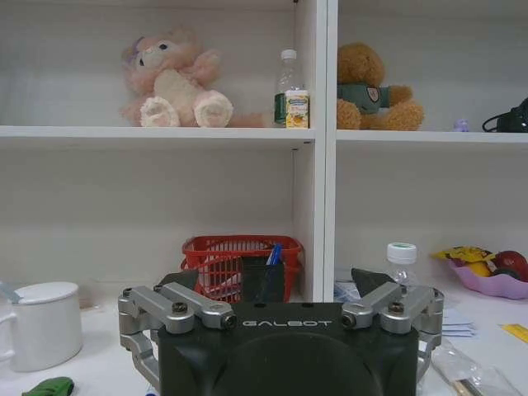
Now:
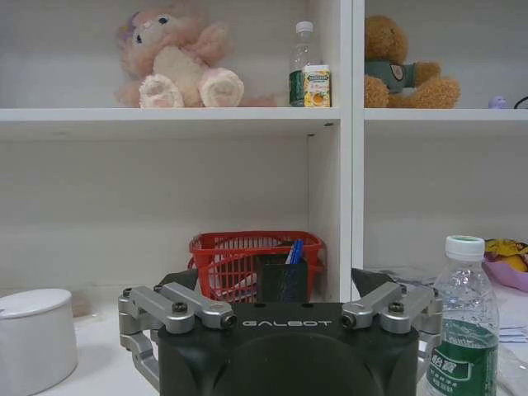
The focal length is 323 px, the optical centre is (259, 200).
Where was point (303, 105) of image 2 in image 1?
[285, 124]
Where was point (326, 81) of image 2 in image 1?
[305, 104]
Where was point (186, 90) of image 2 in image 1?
[182, 109]
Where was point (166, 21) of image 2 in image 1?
[166, 47]
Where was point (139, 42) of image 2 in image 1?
[142, 65]
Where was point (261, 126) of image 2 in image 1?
[247, 143]
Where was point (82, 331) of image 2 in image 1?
[86, 320]
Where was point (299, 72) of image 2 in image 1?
[283, 95]
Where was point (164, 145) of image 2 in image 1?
[162, 156]
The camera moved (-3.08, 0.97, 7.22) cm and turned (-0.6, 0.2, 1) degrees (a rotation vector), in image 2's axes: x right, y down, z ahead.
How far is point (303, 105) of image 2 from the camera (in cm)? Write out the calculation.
In image 1: (285, 124)
Lens distortion: small
Corrected for the turn = (285, 124) rotated by (0.6, -0.2, -1) degrees = (283, 120)
Shift in x = 283 - 303 = -20 px
Pixels from centre = 283 - 259 = 24 px
Depth = (focal length * move right - pixels from centre * move ahead) / shift = (323 * (-3.08) - 24 * 7.22) / (-20) = (-994.84 - 173.28) / (-20) = -1168.12 / (-20) = 58.4 cm
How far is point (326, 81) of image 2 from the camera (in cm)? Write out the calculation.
In image 1: (305, 104)
Lens distortion: small
Corrected for the turn = (305, 104) rotated by (0.6, -0.2, -1) degrees = (302, 100)
Shift in x = 302 - 326 = -24 px
Pixels from centre = 302 - 259 = 43 px
Depth = (focal length * move right - pixels from centre * move ahead) / shift = (323 * (-3.08) - 43 * 7.22) / (-24) = (-994.84 - 310.46) / (-24) = -1305.3 / (-24) = 54.4 cm
